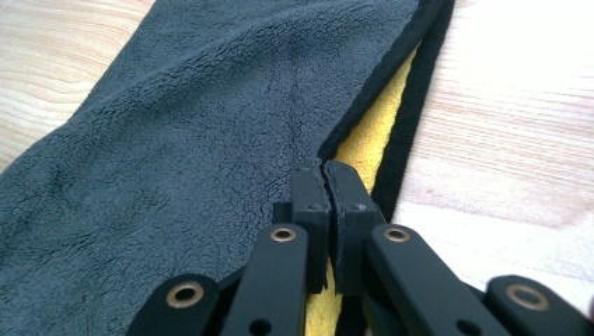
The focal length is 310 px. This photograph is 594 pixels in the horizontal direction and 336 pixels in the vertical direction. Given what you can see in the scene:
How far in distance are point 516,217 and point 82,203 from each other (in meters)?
0.185

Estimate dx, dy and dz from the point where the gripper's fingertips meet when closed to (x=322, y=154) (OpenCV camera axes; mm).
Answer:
(1, -11, 0)

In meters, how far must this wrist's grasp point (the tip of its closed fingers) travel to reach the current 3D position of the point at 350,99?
0.040

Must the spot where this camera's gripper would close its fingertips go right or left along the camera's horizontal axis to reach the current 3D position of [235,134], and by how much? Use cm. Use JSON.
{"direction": "left", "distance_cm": 3.6}

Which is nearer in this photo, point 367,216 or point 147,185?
point 367,216

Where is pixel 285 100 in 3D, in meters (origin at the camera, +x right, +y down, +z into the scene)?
(-0.005, -0.031, 0.139)

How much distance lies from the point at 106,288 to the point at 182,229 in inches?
1.27

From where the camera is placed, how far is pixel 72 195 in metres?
0.155

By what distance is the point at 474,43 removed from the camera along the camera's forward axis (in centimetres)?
13.9

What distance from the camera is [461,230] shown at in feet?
0.342

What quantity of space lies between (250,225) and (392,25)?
0.112m

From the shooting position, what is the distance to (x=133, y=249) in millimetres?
117

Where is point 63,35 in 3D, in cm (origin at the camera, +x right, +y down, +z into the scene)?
(-20.7, -11.7, 26.9)

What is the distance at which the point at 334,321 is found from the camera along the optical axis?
0.083 meters

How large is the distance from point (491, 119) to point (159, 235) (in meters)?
0.138

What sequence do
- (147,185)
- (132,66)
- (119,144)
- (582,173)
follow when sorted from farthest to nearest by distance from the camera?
(132,66)
(119,144)
(147,185)
(582,173)

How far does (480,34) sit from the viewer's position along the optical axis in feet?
0.463

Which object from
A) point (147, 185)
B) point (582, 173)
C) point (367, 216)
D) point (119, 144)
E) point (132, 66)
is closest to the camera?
point (367, 216)

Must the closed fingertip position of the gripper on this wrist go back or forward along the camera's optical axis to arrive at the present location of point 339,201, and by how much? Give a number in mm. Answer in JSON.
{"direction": "back", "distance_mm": 34}

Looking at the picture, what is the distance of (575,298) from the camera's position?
8.8 cm

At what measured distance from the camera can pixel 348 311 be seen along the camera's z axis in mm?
83

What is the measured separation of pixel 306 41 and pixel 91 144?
0.411 feet

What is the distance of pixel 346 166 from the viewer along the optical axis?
9.7 centimetres

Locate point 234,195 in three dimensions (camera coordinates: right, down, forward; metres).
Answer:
(-0.023, 0.011, 0.116)

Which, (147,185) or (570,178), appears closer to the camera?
(570,178)

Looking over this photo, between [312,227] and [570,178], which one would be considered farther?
[570,178]

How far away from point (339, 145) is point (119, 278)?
0.309 ft
